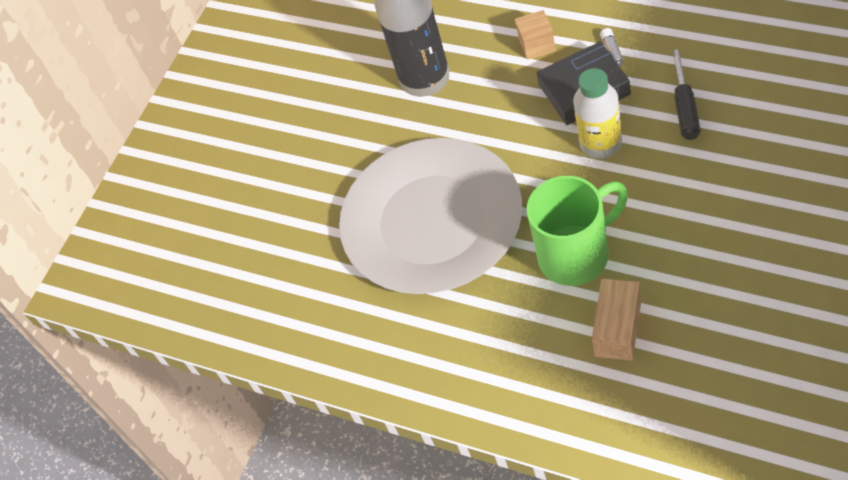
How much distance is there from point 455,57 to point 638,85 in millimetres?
226

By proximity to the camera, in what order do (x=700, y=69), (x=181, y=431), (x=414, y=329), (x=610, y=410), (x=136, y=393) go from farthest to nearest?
1. (x=181, y=431)
2. (x=136, y=393)
3. (x=700, y=69)
4. (x=414, y=329)
5. (x=610, y=410)

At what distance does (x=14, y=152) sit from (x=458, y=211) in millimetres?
488

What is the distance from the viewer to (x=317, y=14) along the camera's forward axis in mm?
1625

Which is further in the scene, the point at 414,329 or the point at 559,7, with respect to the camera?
the point at 559,7

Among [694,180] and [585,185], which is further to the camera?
[694,180]

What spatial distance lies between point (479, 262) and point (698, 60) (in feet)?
1.183

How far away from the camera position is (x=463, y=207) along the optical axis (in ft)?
4.657

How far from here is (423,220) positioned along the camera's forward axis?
142.1cm

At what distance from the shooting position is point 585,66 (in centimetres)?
146.4

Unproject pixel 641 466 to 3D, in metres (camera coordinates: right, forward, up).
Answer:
(0.209, 1.226, -0.217)

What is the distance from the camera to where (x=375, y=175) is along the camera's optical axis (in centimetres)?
145.5

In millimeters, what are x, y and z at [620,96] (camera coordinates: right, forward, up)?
(224, 1457, 164)

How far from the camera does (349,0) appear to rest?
162.7 cm

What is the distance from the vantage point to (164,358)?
1.404 metres

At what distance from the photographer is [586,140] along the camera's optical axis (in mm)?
1405

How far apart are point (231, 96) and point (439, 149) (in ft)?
0.959
